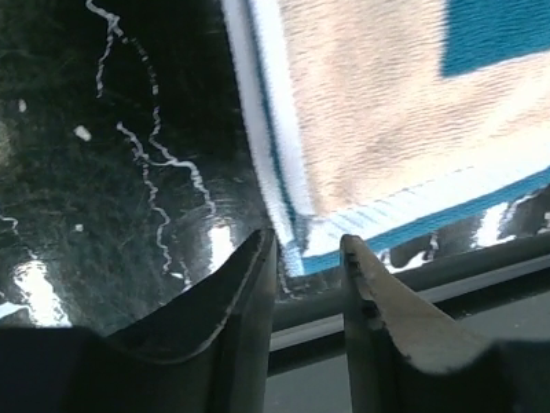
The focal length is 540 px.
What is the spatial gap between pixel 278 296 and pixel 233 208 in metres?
0.047

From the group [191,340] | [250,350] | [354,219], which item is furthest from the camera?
[354,219]

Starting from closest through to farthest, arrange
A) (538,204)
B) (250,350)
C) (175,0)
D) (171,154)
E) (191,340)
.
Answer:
(191,340) < (250,350) < (175,0) < (171,154) < (538,204)

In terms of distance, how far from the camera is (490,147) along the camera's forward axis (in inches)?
6.99

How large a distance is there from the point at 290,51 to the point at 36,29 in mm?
59

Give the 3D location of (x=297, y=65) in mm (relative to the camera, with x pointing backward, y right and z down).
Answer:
(-139, 6, -37)

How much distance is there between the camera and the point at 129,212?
6.23 inches

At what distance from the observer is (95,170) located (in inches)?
5.79

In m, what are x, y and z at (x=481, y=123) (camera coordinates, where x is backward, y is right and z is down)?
(-0.169, 0.068, -0.027)

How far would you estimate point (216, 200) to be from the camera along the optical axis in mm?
165

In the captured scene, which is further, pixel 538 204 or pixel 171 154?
pixel 538 204

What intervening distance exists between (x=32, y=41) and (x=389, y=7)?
0.285ft

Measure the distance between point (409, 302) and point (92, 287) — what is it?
0.110 metres

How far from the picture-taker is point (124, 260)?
0.550ft

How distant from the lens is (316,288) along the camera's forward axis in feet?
0.668

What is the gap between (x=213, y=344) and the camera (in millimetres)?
75

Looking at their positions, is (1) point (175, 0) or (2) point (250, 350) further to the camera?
(1) point (175, 0)

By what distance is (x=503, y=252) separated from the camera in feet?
0.759

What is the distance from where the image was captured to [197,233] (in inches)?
6.71

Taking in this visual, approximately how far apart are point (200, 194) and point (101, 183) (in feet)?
0.093

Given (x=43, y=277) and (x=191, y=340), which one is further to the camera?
(x=43, y=277)

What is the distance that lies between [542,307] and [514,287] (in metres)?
0.027

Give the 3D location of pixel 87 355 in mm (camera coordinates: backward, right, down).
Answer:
(-40, -13, 11)
